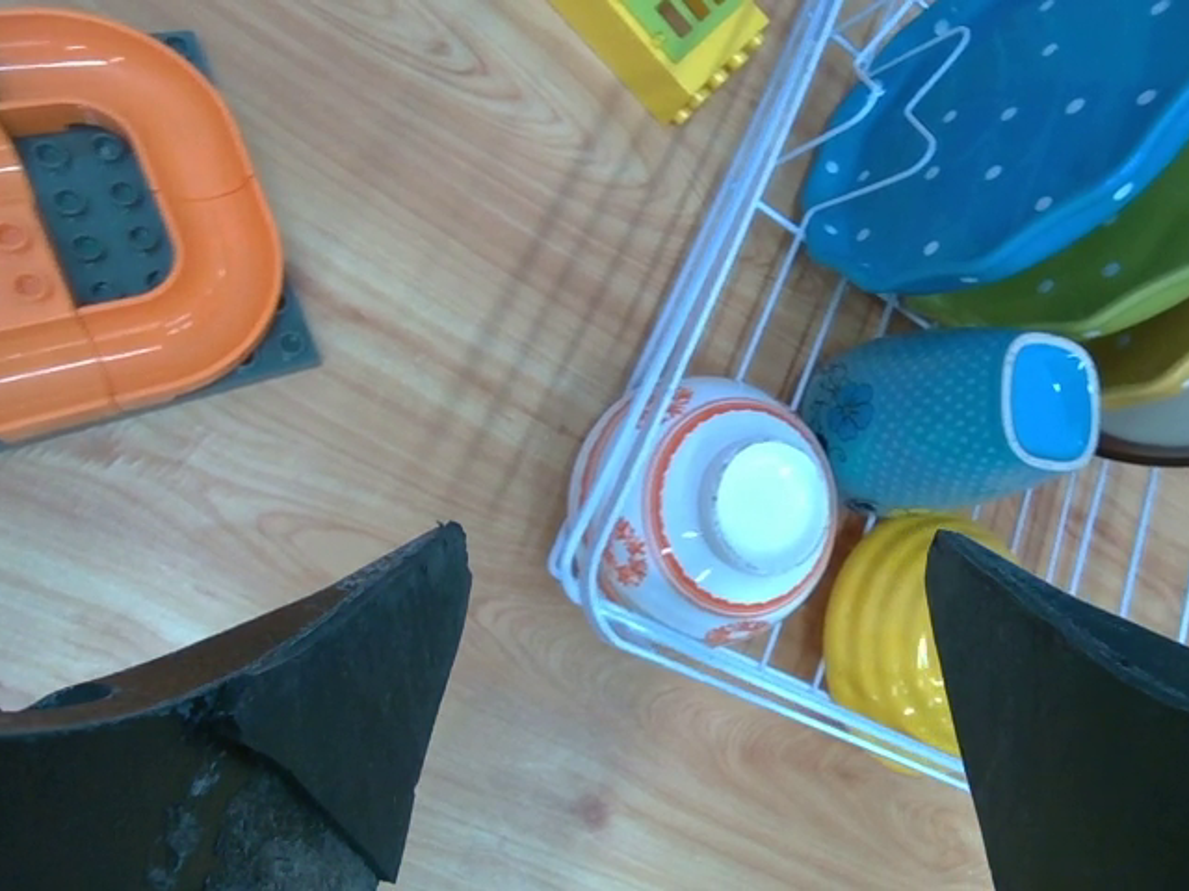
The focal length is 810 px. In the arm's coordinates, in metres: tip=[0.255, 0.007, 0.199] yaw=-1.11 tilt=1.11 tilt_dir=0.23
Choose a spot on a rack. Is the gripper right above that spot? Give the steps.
Rack: pixel (1124, 528)
Where the gripper would land: (490, 566)
Error right in the picture ≈ 0.389 m
Error up in the picture ≈ 0.031 m
Picture right, in the arm's axes = (cos(yaw), sin(yaw)) = (cos(-1.11), sin(-1.11)) = (0.445, -0.896)
Picture up, in the arm's axes = (-sin(yaw), cos(yaw)) = (0.896, 0.445)
Move = error right × picture right + error up × picture up = 0.389 × (0.445, -0.896) + 0.031 × (0.896, 0.445) = (0.201, -0.335) m
New position = tip + move = (0.255, 0.007) + (0.201, -0.335) = (0.456, -0.328) m
Distance to move = √(0.201² + (-0.335)²) = 0.391 m
Lined up (within 0.02 m)? 0.391 ≥ 0.02, so no
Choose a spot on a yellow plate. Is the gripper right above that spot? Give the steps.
Yellow plate: pixel (1173, 351)
Where the gripper would land: (490, 566)
Error right in the picture ≈ 0.232 m
Error up in the picture ≈ 0.086 m
Picture right, in the arm's axes = (cos(yaw), sin(yaw)) = (cos(-1.11), sin(-1.11)) = (0.445, -0.896)
Picture up, in the arm's axes = (-sin(yaw), cos(yaw)) = (0.896, 0.445)
Move = error right × picture right + error up × picture up = 0.232 × (0.445, -0.896) + 0.086 × (0.896, 0.445) = (0.180, -0.170) m
New position = tip + move = (0.255, 0.007) + (0.180, -0.170) = (0.435, -0.163) m
Distance to move = √(0.180² + (-0.170)²) = 0.248 m
Lined up (within 0.02 m)? 0.248 ≥ 0.02, so no
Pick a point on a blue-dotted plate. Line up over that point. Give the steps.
Blue-dotted plate: pixel (1069, 101)
Where the gripper would land: (490, 566)
Error right in the picture ≈ 0.178 m
Error up in the picture ≈ 0.175 m
Picture right, in the arm's axes = (cos(yaw), sin(yaw)) = (cos(-1.11), sin(-1.11)) = (0.445, -0.896)
Picture up, in the arm's axes = (-sin(yaw), cos(yaw)) = (0.896, 0.445)
Move = error right × picture right + error up × picture up = 0.178 × (0.445, -0.896) + 0.175 × (0.896, 0.445) = (0.236, -0.082) m
New position = tip + move = (0.255, 0.007) + (0.236, -0.082) = (0.491, -0.075) m
Distance to move = √(0.236² + (-0.082)²) = 0.250 m
Lined up already (within 0.02 m)? 0.250 ≥ 0.02, so no
